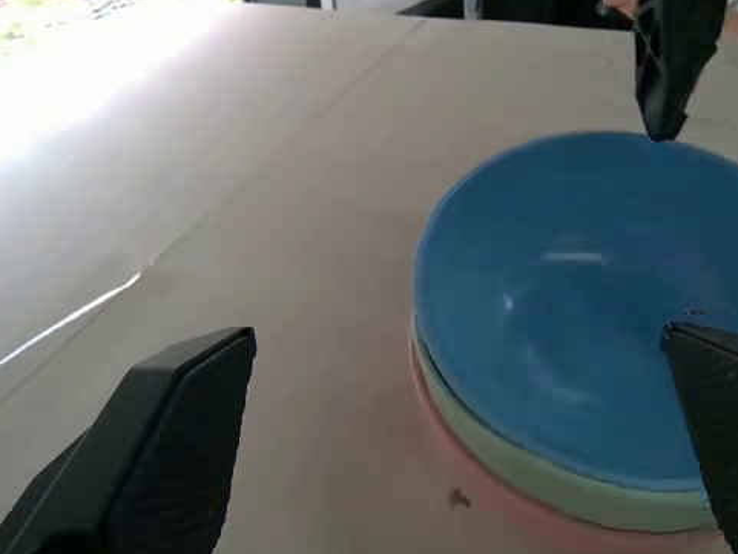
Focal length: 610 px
I need to know which is nearer the camera, the pink bowl @ (x=588, y=539) or point (x=286, y=191).
The pink bowl @ (x=588, y=539).
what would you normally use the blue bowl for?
it's normally used for holding or serving food.
Taking point (x=97, y=453) as the closer one, how much farther is point (x=379, y=450)?
0.176 m.
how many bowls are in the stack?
there are three bowls in the stack.
Give me the range from the camera to point (x=233, y=166).
0.449 m.
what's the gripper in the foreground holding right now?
nothing, its jaws are open
